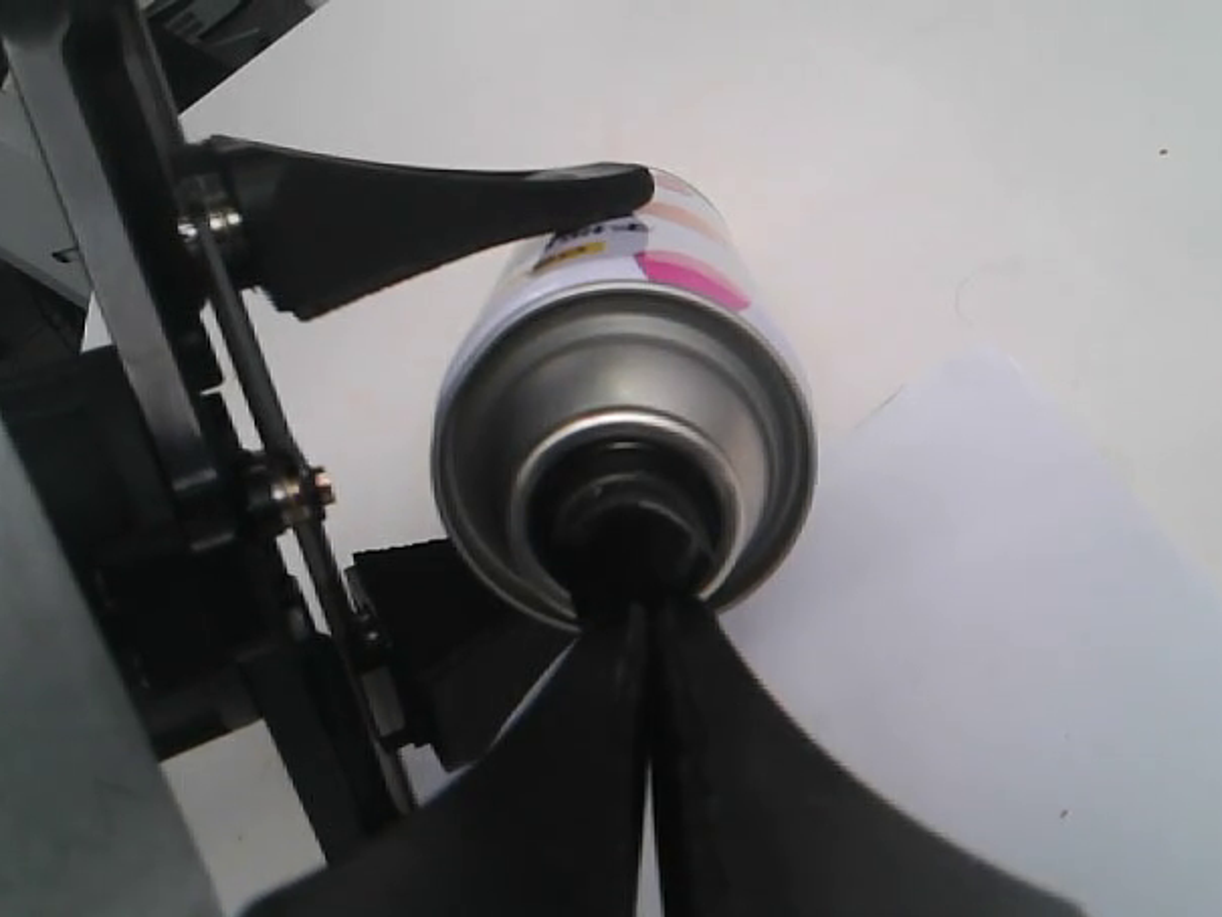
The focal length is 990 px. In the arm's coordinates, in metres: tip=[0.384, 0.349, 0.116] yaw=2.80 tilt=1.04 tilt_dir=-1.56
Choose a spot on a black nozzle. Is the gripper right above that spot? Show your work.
Black nozzle: at (635, 522)
Spot straight below the gripper: (939, 903)
Gap right in the picture ≈ 0.002 m
Gap up in the picture ≈ 0.025 m
Picture right, in the arm's axes = (cos(yaw), sin(yaw)) = (cos(2.80), sin(2.80)) = (-0.942, 0.335)
Picture up, in the arm's axes = (-sin(yaw), cos(yaw)) = (-0.335, -0.942)
Move = gap right × picture right + gap up × picture up = 0.002 × (-0.942, 0.335) + 0.025 × (-0.335, -0.942) = (-0.010, -0.023) m
New position = tip + move = (0.384, 0.349) + (-0.010, -0.023) = (0.374, 0.326) m
Length of the move = √((-0.010)² + (-0.023)²) = 0.025 m
Lined up (within 0.02 m)? 0.025 ≥ 0.02, so no
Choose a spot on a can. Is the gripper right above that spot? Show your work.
Can: at (627, 437)
Spot straight below the gripper: (939, 903)
Gap right in the picture ≈ 0.001 m
Gap up in the picture ≈ 0.037 m
Picture right, in the arm's axes = (cos(yaw), sin(yaw)) = (cos(2.80), sin(2.80)) = (-0.942, 0.335)
Picture up, in the arm's axes = (-sin(yaw), cos(yaw)) = (-0.335, -0.942)
Move = gap right × picture right + gap up × picture up = 0.001 × (-0.942, 0.335) + 0.037 × (-0.335, -0.942) = (-0.013, -0.035) m
New position = tip + move = (0.384, 0.349) + (-0.013, -0.035) = (0.371, 0.314) m
Length of the move = √((-0.013)² + (-0.035)²) = 0.037 m
Lined up (within 0.02 m)? 0.037 ≥ 0.02, so no
